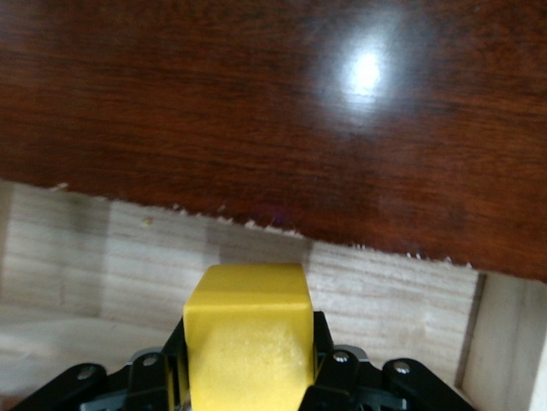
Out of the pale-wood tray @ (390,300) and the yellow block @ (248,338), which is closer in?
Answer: the yellow block
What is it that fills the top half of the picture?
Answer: A glossy dark wood panel
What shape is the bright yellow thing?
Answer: Blocky, with a tapered top
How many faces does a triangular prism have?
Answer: A triangular prism has five faces.
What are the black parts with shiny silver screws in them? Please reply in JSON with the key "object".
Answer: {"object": "robot gripper"}
